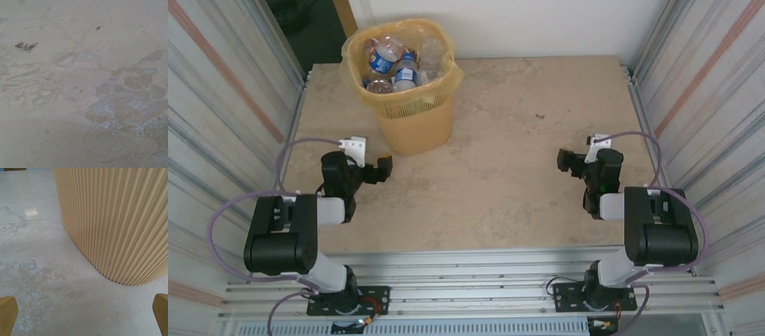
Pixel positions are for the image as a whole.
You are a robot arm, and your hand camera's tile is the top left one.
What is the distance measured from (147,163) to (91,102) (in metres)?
0.07

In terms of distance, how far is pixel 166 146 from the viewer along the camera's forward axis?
0.15 meters

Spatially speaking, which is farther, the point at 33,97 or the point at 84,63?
the point at 84,63

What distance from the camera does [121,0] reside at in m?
0.30

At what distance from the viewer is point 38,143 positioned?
0.555ft

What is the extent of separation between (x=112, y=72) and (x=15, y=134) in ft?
0.38

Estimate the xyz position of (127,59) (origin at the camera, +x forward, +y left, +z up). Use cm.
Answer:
(21.9, -5.0, 2.8)

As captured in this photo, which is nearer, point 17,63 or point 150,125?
point 150,125

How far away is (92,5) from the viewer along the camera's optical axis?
303 mm

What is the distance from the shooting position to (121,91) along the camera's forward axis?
0.19m

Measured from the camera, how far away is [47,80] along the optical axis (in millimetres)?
216

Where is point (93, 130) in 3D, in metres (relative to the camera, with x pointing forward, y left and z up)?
(0.169, -0.008, -0.041)

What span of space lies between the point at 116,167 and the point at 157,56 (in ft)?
0.43

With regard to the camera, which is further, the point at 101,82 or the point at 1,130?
the point at 101,82

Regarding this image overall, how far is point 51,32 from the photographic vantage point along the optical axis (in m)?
0.27

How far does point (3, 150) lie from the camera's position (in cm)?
17.0

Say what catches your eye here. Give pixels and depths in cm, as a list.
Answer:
- small dark stain [26,46]: 26.0 cm

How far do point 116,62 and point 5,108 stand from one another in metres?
0.13
